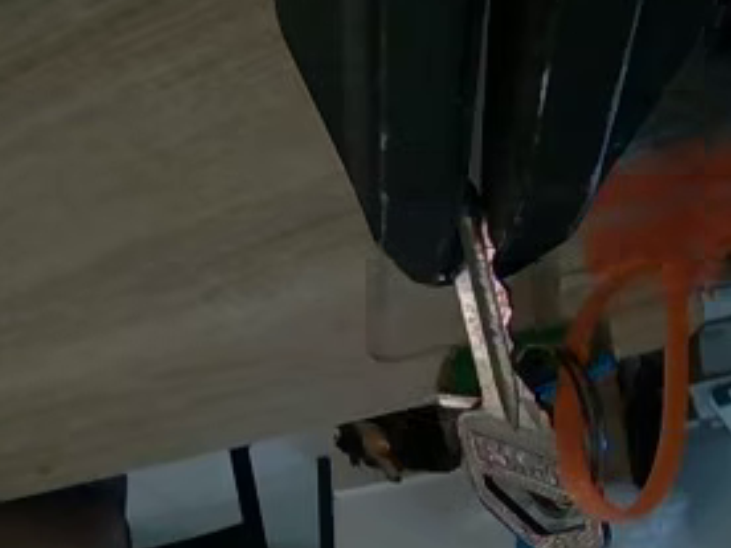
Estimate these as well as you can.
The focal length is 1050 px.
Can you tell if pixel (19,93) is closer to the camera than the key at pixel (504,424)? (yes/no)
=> no
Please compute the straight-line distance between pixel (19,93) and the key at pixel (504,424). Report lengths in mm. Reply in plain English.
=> Taking depth into account, pixel (19,93) and the key at pixel (504,424) are 242 millimeters apart.
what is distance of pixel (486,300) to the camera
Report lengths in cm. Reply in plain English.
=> From the lens, pixel (486,300) is about 10.4 centimeters away.
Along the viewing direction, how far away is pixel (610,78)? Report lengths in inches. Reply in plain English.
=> Pixel (610,78) has a depth from the camera of 3.0 inches.
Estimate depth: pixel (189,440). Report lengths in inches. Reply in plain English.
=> The z-distance from the camera to pixel (189,440) is 20.9 inches.
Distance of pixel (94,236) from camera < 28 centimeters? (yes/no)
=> no
